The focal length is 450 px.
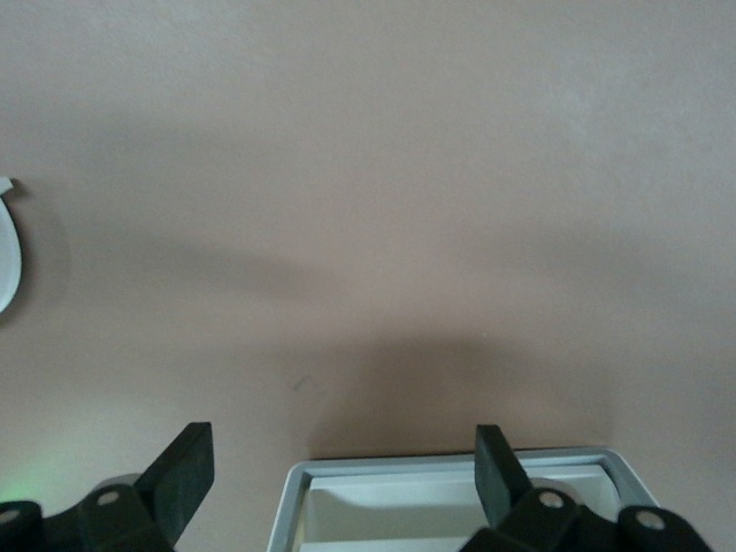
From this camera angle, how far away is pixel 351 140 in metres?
0.31

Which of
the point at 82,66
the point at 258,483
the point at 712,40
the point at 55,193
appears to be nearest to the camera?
the point at 712,40

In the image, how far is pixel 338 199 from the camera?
1.068 ft

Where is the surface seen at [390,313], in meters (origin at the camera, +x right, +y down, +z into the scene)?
(0.015, 0.026, 0.354)

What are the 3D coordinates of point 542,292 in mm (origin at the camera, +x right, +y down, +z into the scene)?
(131, 9, 342)

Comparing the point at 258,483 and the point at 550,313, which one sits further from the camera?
the point at 258,483

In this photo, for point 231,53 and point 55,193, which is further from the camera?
point 55,193

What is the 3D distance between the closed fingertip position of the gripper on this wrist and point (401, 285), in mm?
193

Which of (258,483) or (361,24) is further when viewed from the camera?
(258,483)

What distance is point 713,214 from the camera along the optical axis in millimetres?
316

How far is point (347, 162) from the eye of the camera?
316 millimetres

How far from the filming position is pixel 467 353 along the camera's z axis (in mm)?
362

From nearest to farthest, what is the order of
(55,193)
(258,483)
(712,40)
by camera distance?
(712,40), (55,193), (258,483)

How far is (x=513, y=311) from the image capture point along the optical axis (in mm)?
348

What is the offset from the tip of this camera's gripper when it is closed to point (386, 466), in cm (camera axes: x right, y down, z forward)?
(2.4, 9.9, 22.2)

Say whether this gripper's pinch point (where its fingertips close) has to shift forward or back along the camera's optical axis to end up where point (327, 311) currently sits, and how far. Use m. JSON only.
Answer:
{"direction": "forward", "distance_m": 0.191}

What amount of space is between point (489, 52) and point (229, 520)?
18.29 inches

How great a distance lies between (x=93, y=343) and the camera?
0.38 meters

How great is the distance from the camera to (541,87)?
29.4 centimetres

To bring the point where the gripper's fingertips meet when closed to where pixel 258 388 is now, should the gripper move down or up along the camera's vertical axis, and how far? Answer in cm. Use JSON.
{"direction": "down", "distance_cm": 3.0}

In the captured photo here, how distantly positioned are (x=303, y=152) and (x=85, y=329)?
0.24 metres

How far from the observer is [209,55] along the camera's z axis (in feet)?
0.98

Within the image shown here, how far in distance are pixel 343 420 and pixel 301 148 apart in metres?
0.23

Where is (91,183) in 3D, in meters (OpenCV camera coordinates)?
(-0.209, -0.073, 0.330)

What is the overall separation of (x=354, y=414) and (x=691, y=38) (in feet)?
1.19

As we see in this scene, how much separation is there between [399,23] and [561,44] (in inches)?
4.15

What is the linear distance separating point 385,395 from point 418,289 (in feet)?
0.33
